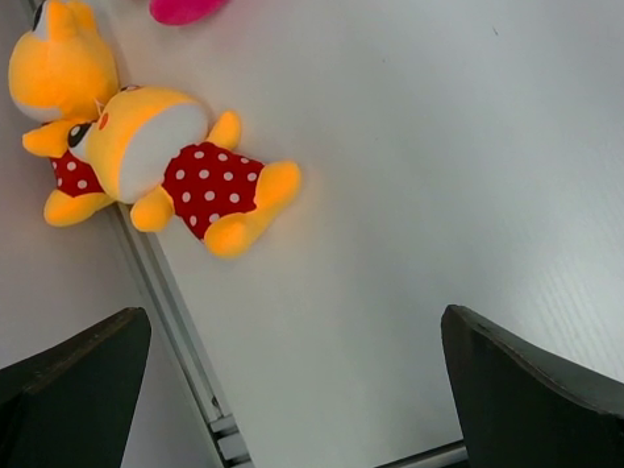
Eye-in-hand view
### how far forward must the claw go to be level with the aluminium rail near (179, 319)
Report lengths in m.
Roughly 0.204 meters ahead of the tips.

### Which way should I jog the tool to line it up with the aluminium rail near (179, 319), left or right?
I'm going with left.

